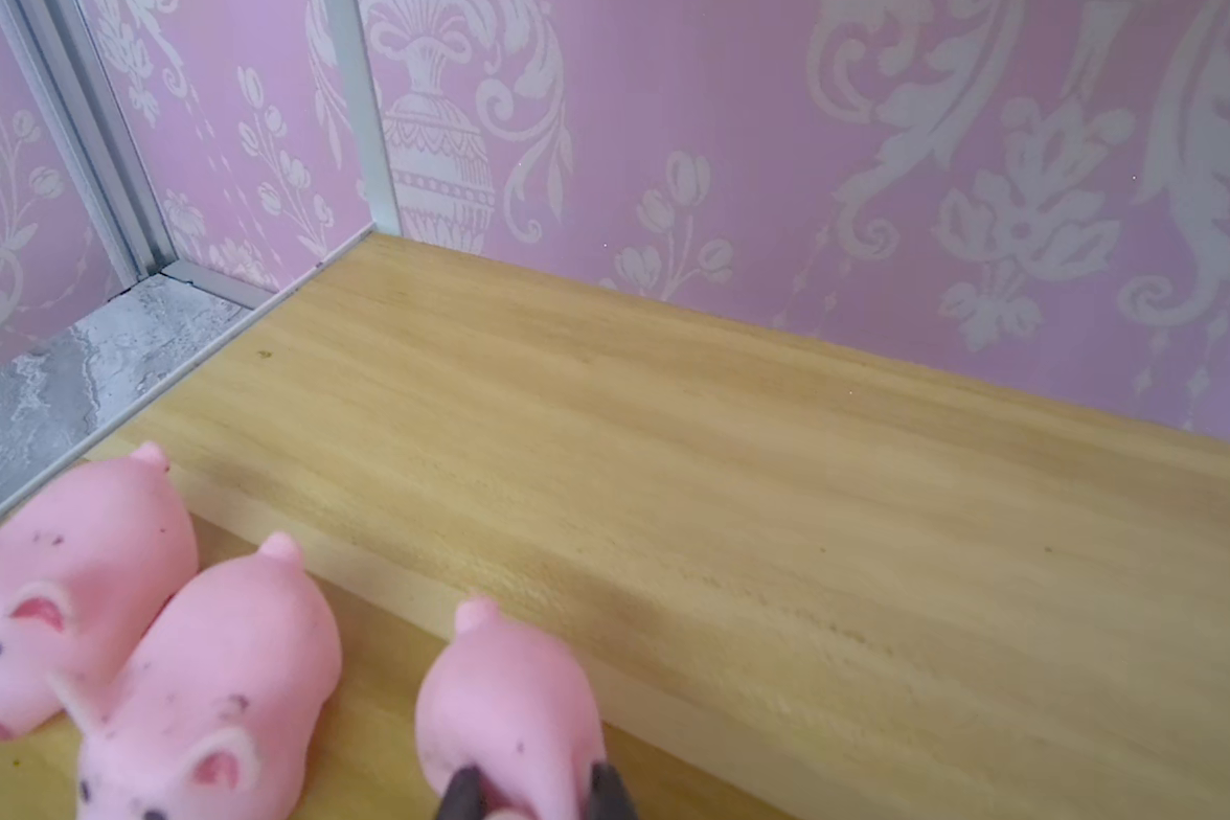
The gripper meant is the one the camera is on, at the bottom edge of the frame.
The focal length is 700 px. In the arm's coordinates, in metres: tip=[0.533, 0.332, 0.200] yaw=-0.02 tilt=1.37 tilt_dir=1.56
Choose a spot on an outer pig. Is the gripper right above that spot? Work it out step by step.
Outer pig: pixel (64, 608)
Going straight down, the gripper lands at: (530, 810)
Gap right in the image ≈ -0.074 m
Gap up in the image ≈ 0.026 m
Image right, in the arm's axes = (cos(yaw), sin(yaw)) = (cos(-0.02), sin(-0.02)) = (1.000, -0.020)
Image up, in the arm's axes = (-sin(yaw), cos(yaw)) = (0.020, 1.000)
Move = gap right * image right + gap up * image up = -0.074 * (1.000, -0.020) + 0.026 * (0.020, 1.000) = (-0.073, 0.027) m
New position = tip + move = (0.533, 0.332) + (-0.073, 0.027) = (0.460, 0.359) m
Distance to move = sqrt((-0.073)^2 + 0.027^2) = 0.078 m
Lined up (within 0.02 m)? 0.078 >= 0.02, so no
